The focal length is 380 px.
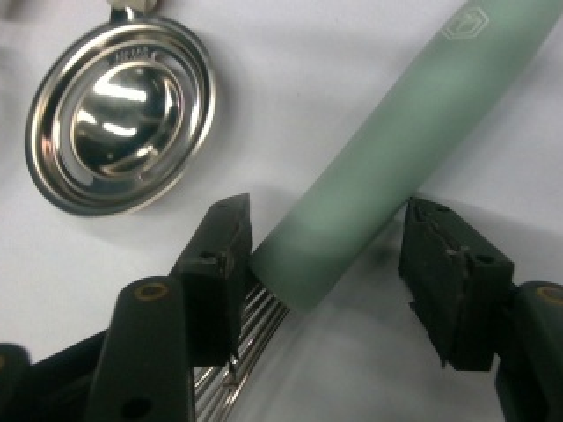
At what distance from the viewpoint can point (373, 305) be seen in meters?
0.11

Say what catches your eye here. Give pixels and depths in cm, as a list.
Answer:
- whisk (393, 148): 10.0 cm

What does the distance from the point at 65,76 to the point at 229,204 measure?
0.09 metres

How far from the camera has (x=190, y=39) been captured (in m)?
0.12

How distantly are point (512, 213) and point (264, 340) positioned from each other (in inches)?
3.13

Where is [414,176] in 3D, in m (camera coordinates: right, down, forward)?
(0.033, -0.009, 0.094)

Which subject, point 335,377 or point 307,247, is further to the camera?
point 335,377

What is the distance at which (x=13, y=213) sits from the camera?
14.8 cm

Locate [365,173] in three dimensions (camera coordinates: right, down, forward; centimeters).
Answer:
(2.1, -0.9, 9.5)

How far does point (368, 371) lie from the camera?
108 mm

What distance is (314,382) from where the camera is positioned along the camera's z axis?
0.364ft

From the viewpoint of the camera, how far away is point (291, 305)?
0.09 metres

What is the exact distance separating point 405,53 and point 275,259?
0.264 feet

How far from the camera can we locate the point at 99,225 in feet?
0.45

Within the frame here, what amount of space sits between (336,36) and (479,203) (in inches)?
2.80

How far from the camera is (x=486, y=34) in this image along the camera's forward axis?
0.10 meters

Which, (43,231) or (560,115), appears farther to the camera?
(43,231)

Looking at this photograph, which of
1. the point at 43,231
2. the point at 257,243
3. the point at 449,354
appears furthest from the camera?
the point at 43,231
